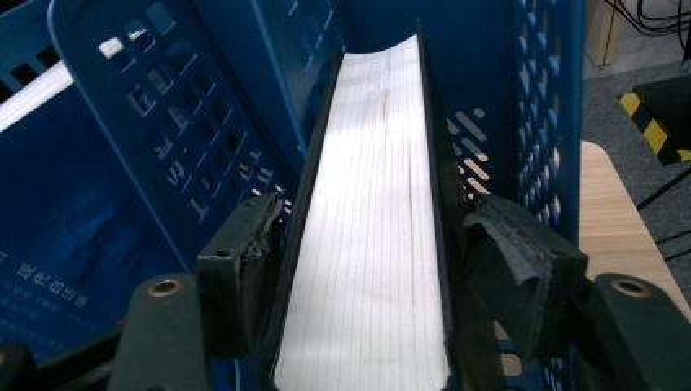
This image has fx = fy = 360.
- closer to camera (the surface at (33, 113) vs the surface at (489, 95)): The surface at (33, 113)
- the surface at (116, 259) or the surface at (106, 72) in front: The surface at (106, 72)
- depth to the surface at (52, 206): 15.3 cm
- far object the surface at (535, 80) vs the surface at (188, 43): The surface at (188, 43)
